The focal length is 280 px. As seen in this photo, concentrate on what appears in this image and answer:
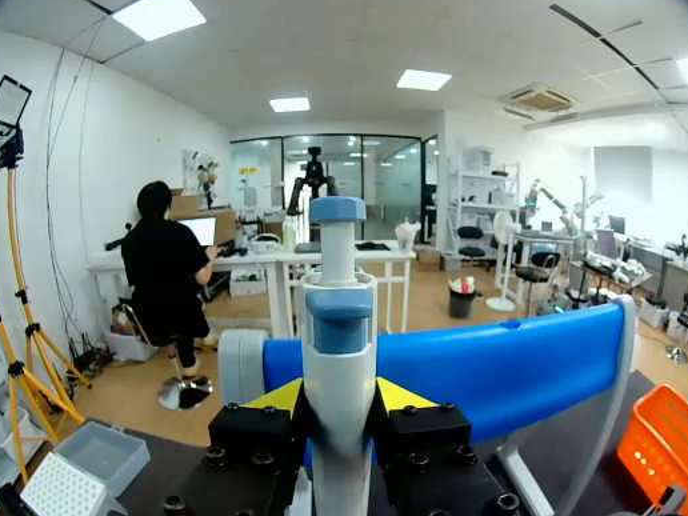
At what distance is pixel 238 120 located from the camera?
4635mm

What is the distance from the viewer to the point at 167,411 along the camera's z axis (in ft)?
4.004

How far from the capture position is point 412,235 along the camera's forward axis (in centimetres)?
160.0

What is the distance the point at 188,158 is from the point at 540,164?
6019 millimetres

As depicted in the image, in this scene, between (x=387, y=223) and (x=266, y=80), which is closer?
(x=266, y=80)

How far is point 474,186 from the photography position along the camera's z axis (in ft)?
13.829

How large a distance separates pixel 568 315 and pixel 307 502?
0.320 m

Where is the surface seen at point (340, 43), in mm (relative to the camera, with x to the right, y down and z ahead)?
(-19, -2116, 2193)

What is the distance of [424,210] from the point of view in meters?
5.669

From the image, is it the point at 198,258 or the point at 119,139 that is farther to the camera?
the point at 119,139

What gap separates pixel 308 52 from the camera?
7.746 ft

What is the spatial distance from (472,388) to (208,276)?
1449 millimetres

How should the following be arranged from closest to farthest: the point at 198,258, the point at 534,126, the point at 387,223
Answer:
the point at 198,258 < the point at 534,126 < the point at 387,223

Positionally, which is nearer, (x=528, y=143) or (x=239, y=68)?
(x=239, y=68)

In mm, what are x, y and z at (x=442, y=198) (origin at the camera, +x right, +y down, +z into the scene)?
(1671, -1038, 4576)

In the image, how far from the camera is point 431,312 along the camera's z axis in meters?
2.563

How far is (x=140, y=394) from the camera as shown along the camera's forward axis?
131.0 centimetres

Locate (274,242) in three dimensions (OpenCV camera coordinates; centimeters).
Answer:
(-41.9, -9.8, 166.7)

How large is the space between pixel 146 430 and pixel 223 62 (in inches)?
129.31

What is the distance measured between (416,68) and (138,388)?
401.8 cm

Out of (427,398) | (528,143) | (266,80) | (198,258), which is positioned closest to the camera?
(427,398)

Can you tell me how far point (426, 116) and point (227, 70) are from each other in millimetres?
3565

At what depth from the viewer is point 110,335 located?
5.130ft
